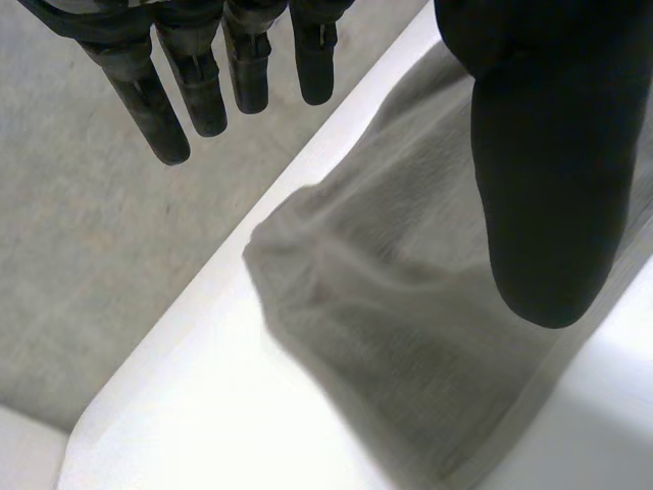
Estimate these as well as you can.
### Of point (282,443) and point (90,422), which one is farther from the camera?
The more distant is point (90,422).

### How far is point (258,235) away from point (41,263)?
Roughly 0.312 meters.

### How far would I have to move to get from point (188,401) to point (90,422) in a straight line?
Close to 0.290 meters.

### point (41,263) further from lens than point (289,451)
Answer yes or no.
Yes

